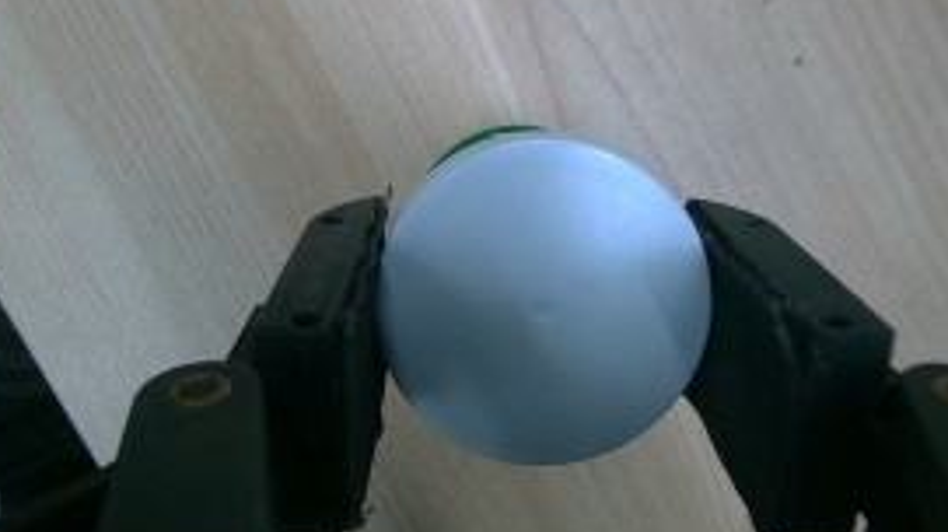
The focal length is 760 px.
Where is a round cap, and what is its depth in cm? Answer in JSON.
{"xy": [540, 299], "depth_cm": 8.0}
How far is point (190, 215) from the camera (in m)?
0.161
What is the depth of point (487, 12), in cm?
15.7
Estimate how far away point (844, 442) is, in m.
0.070
